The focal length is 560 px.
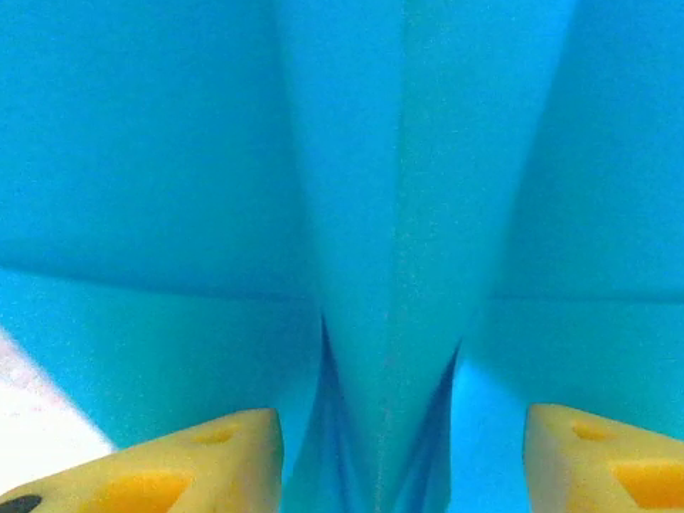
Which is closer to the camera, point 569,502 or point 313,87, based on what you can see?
point 569,502

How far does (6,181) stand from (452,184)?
3.11 inches

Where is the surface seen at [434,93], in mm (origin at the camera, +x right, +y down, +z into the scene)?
(15, -27, 90)

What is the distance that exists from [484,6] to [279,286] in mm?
60

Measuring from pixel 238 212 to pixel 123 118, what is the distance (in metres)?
0.025

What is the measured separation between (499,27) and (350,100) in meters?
0.027

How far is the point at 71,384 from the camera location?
112mm

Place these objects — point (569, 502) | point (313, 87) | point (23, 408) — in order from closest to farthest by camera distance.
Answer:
point (569, 502) → point (313, 87) → point (23, 408)

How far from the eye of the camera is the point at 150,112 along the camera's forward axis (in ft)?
0.317

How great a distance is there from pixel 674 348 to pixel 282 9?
9.4 centimetres

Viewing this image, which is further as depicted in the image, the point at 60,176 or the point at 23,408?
the point at 23,408

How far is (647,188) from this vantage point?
0.308 ft

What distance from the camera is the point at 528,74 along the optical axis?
9.0cm

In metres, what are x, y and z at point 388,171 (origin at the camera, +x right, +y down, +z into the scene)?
(0.008, -0.015, 0.095)

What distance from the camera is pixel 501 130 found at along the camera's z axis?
0.093m

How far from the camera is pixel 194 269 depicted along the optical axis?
10.5cm

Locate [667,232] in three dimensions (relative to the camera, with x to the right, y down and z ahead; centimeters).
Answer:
(5.9, -0.4, 9.6)

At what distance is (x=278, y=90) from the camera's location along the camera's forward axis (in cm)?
9.4

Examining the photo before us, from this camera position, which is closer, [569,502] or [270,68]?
[569,502]

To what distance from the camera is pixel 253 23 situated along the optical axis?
0.298 feet

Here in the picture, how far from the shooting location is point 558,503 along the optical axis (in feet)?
0.247

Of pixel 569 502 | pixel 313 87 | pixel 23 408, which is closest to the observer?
pixel 569 502

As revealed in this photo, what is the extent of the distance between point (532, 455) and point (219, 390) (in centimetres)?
5.8
